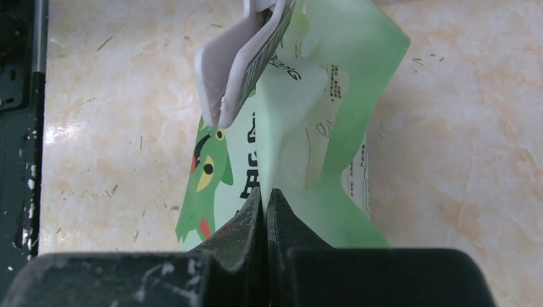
### I'd like to know the distance between point 14,65 and point 496,194. Report lengths in cm. No need to be exact.
About 58 cm.

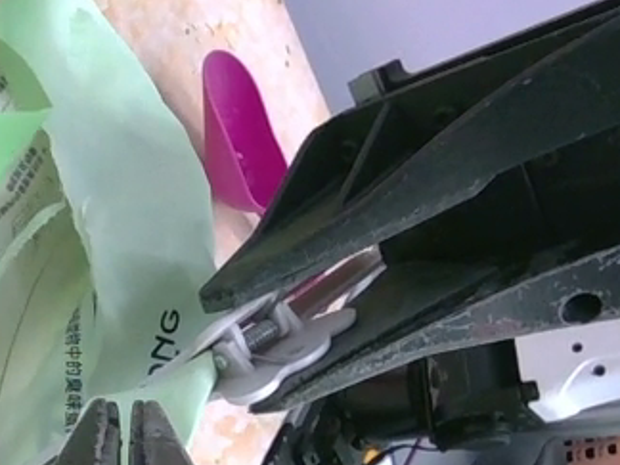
### I'd like to know the distance between point 261,230 and point 508,374. Report lengths in cm. No need to be exact.
About 41 cm.

